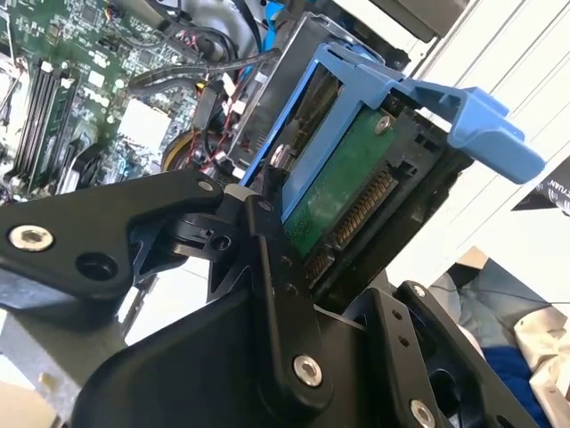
Of the point at (444, 216) and the point at (460, 361), the lower depth value goes to the point at (460, 361).
The photo places the point at (14, 312) at a depth of 62 mm.
In this image, the depth of the point at (371, 287) is roughly 113 mm.
The depth of the point at (97, 165) exceeds that of the point at (397, 370) by 322 mm.
The point at (555, 143) appears at a camera distance of 409 mm.
